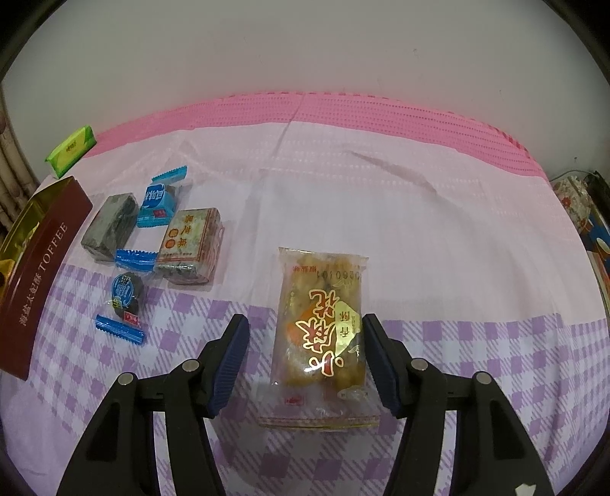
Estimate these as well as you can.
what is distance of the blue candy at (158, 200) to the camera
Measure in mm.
157 millimeters
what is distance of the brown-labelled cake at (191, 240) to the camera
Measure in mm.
128 millimeters
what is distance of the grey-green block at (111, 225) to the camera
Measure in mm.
137 millimeters
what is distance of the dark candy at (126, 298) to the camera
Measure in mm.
111 millimeters
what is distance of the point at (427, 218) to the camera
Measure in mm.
166 millimeters
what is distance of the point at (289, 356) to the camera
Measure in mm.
98 millimeters
